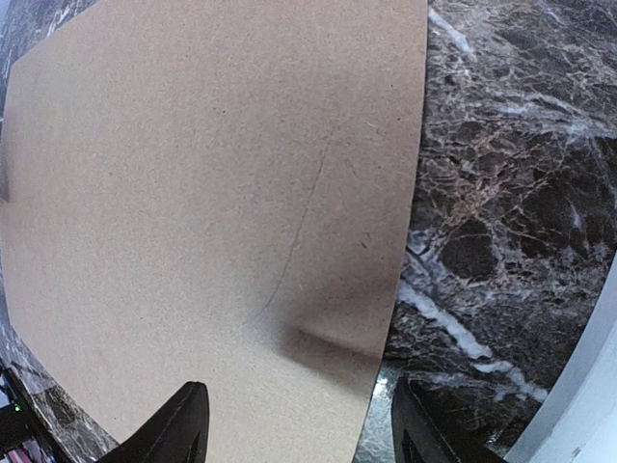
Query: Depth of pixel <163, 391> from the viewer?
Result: 14.6 centimeters.
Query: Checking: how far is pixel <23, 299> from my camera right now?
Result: 23.6 centimeters.
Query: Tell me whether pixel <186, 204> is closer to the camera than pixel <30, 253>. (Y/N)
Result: Y.
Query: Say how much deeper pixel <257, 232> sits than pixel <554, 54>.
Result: 4.7 centimeters.
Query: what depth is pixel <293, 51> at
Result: 9.9 centimeters.
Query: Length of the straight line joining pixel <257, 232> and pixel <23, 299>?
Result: 28.8 centimeters.
